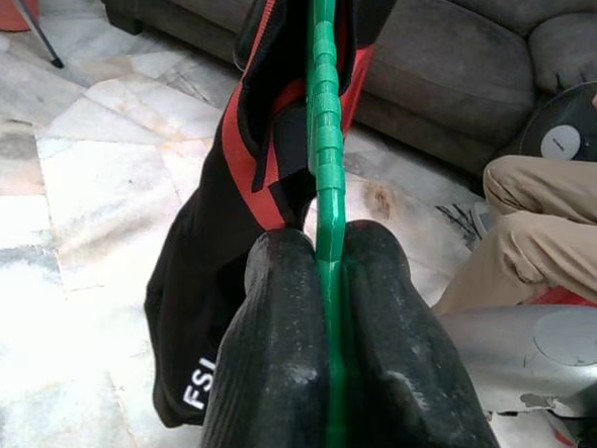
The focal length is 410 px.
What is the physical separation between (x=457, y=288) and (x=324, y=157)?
2.883 ft

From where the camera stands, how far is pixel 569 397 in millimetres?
286

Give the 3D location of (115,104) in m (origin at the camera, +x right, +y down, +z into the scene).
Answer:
(-0.603, -0.394, 1.331)

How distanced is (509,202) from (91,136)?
1.157 metres

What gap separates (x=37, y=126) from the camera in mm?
1174

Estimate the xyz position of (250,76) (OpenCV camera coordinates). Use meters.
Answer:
(-0.017, -0.053, 0.145)

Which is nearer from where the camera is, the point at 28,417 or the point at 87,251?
the point at 28,417

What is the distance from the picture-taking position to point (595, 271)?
681 millimetres

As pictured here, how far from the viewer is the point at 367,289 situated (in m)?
0.069

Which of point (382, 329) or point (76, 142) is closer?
point (382, 329)

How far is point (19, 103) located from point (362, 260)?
4.809ft

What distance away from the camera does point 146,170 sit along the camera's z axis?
119.5cm

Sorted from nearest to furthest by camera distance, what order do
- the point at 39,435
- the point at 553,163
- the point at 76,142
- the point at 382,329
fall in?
the point at 382,329
the point at 39,435
the point at 553,163
the point at 76,142

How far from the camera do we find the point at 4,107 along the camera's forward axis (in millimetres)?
1183

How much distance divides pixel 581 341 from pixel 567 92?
3.736ft

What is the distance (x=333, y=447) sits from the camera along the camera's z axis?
65 millimetres

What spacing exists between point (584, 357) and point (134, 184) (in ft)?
3.646

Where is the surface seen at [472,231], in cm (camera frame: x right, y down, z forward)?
(61.5, 2.5, 145.4)

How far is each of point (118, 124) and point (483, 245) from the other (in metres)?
1.101

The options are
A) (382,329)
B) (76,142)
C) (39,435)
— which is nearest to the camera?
(382,329)

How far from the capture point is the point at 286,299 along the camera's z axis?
6.5 centimetres

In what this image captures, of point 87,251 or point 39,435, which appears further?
point 87,251

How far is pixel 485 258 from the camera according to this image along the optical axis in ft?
2.657
